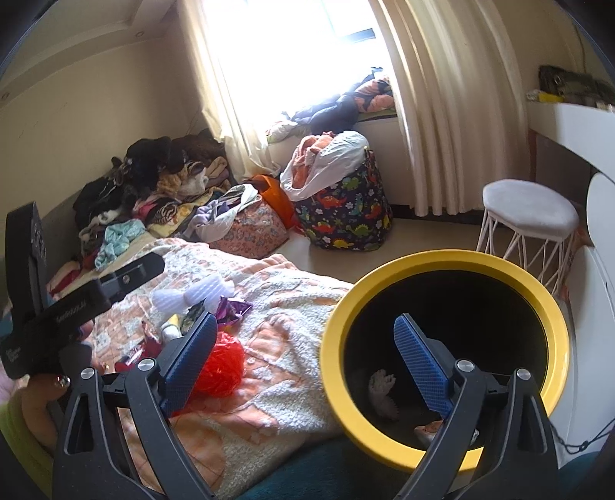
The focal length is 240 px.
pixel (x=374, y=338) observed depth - 273 millimetres
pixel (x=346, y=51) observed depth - 1108 millimetres
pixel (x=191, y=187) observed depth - 1567 millimetres
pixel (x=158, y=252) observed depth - 671 millimetres
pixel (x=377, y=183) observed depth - 1145 millimetres
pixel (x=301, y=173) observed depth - 1124 millimetres
